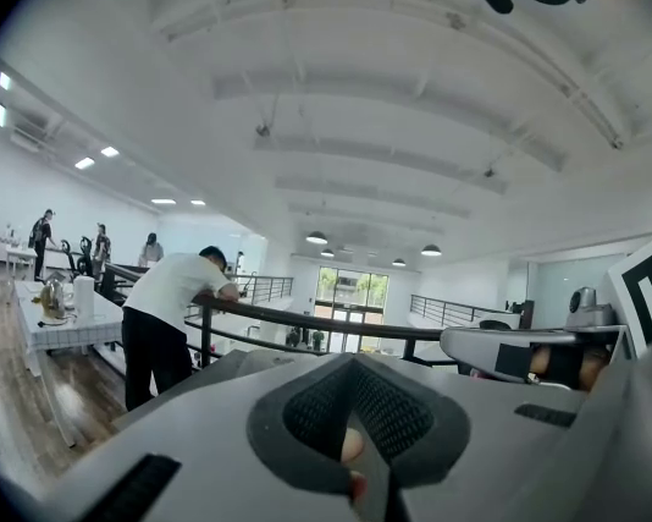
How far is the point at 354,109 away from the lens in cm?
227.8

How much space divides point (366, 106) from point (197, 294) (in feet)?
9.899

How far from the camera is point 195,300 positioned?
1.148 meters

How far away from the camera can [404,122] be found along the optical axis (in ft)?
7.434

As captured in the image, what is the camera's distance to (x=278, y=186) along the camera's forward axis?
15.748ft

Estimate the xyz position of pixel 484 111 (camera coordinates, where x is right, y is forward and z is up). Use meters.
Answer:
(2.008, 1.491, 2.016)

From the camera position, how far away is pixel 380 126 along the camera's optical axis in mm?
2494

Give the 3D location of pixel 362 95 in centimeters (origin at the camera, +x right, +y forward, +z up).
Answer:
(38.6, 181.3, 206.4)

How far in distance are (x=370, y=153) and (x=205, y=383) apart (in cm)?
386.7

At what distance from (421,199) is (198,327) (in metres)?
5.242

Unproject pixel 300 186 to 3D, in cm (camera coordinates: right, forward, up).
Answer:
(-69.7, 477.3, 199.7)

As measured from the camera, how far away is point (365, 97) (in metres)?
1.818

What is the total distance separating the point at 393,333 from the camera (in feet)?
3.434

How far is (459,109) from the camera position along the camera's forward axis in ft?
5.336

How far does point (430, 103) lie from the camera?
1700mm
